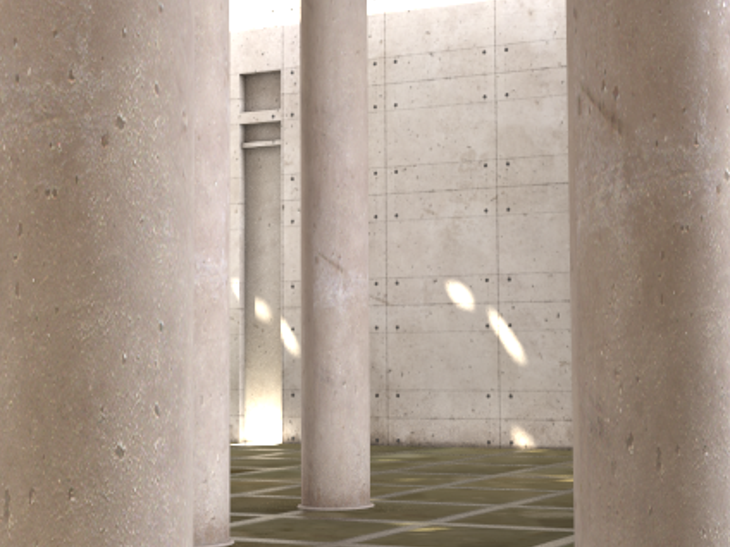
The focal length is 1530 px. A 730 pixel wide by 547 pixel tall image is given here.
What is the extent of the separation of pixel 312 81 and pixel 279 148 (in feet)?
41.9

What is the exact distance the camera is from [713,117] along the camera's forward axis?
6.24 m

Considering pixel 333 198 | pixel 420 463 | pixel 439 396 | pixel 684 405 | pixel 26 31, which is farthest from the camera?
pixel 439 396

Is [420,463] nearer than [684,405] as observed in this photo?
No

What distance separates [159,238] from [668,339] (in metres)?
2.34

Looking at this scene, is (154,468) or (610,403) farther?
(610,403)

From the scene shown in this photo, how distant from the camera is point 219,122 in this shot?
47.8ft

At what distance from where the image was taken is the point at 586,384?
638 centimetres

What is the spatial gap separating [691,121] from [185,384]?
250 centimetres

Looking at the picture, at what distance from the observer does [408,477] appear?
71.1 ft

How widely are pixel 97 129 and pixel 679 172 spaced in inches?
101

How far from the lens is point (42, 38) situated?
185 inches

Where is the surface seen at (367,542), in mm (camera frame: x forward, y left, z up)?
(14444, -31, -2530)

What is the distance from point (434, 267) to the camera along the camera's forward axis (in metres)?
28.4

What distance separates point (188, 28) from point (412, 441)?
23854mm

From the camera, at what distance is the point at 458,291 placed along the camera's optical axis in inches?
1108

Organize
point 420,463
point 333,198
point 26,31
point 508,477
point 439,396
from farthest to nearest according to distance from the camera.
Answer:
point 439,396, point 420,463, point 508,477, point 333,198, point 26,31

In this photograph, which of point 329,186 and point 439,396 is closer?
point 329,186

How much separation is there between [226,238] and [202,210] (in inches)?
15.6

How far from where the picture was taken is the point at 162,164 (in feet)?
15.9

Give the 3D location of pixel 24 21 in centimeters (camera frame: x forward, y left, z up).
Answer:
(470, 103, 77)

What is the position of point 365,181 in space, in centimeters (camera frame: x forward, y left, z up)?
(1787, -2, 108)

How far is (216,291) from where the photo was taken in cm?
1446
